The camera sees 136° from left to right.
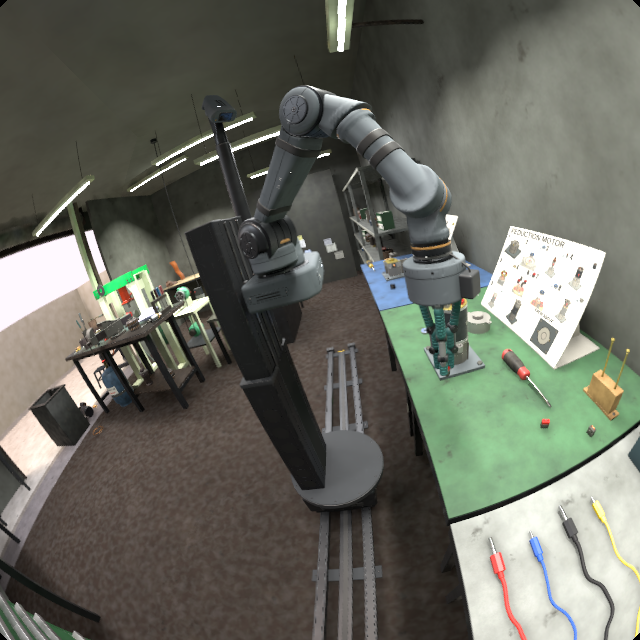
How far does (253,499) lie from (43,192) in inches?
150.89

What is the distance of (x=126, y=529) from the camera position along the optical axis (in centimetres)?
104.8

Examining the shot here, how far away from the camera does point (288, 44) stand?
1358 mm

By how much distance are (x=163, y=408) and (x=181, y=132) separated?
10.422 feet

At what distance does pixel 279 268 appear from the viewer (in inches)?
21.76

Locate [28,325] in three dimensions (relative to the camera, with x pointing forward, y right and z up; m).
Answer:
(3.742, -7.004, -0.132)

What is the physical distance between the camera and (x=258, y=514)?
1.157 meters

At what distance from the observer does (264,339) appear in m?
0.799

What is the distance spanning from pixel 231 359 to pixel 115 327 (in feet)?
4.458

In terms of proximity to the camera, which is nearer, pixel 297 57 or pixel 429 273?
pixel 429 273

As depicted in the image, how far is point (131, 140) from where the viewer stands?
197.9cm

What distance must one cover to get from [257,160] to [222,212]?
117.8 centimetres

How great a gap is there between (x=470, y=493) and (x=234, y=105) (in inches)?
138.94

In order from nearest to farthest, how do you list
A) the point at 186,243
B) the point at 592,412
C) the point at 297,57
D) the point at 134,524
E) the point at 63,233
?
1. the point at 592,412
2. the point at 134,524
3. the point at 297,57
4. the point at 63,233
5. the point at 186,243

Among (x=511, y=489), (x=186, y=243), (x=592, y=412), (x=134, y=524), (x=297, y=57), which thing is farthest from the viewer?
(x=186, y=243)

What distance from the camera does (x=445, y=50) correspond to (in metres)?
0.628

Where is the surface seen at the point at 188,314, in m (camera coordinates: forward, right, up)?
(2.575, -1.364, 0.057)

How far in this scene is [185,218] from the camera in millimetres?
4649

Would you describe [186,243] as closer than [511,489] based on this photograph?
No

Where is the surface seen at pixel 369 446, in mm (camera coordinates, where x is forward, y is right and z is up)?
(1156, 232, -592)

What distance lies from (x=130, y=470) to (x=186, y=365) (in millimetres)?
1674

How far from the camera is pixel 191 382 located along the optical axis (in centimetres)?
270.1

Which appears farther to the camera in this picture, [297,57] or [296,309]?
[296,309]
